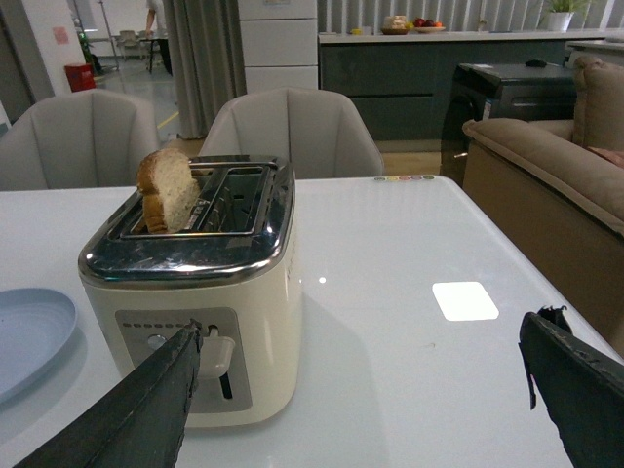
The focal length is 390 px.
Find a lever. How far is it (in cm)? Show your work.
Position in the image: (215, 351)
Opposite edges: (211, 379), (220, 337)
Size in the image = √((220 - 211)² + (379 - 337)²) = 43 px
Actual size ≈ 2.9 cm
Distance from the camera = focal length × actual size / size in the image = 390 × 2.9 / 43 = 26.3 cm
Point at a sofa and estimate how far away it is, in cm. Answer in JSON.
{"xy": [546, 175], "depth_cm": 116.7}
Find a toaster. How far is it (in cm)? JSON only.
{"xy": [195, 283], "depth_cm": 25.1}
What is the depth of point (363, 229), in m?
0.679
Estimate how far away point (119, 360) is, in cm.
29.0
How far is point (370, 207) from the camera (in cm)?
74.8
